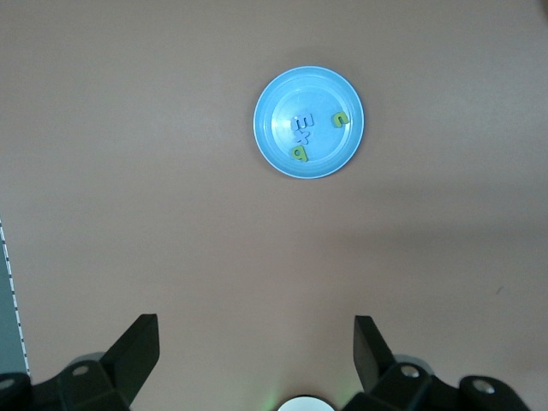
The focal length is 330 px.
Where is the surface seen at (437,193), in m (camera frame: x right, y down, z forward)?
(0.305, -0.029, 0.628)

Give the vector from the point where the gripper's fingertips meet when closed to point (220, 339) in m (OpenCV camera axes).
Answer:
(-0.112, 0.222, 0.557)

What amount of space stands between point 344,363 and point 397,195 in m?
0.373

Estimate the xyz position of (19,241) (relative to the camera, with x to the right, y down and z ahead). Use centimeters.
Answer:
(-56.6, 7.2, 72.2)

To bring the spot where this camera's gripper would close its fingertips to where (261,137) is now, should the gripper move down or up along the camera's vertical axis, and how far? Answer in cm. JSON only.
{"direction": "up", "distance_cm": 19.6}

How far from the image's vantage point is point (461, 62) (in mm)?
584

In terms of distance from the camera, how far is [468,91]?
1.941 ft

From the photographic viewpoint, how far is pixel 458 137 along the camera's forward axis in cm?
60.7

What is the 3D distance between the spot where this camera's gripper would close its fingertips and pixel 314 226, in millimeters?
503

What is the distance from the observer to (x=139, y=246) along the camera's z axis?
0.700m

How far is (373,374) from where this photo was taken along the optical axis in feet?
0.388

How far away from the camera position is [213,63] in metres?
0.622

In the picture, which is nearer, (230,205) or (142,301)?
(230,205)

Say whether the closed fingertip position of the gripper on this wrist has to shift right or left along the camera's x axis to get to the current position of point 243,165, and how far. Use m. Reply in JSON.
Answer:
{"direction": "left", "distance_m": 0.054}

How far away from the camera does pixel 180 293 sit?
0.710 meters

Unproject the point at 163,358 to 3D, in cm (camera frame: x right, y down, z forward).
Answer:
(-25.6, 33.6, 74.3)

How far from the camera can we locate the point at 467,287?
654mm

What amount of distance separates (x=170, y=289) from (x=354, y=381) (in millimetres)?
441

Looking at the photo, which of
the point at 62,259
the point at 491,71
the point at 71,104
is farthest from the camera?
the point at 62,259

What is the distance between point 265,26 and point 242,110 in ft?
0.509

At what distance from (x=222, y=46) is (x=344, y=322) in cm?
59.5

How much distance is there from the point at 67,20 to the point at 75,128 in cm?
20.3

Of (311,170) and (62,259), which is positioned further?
(62,259)

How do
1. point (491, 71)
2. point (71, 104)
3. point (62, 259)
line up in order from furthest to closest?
point (62, 259), point (71, 104), point (491, 71)

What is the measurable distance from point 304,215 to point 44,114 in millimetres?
565

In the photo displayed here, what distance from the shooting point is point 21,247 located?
28.50 inches

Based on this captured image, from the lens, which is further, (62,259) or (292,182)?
(62,259)
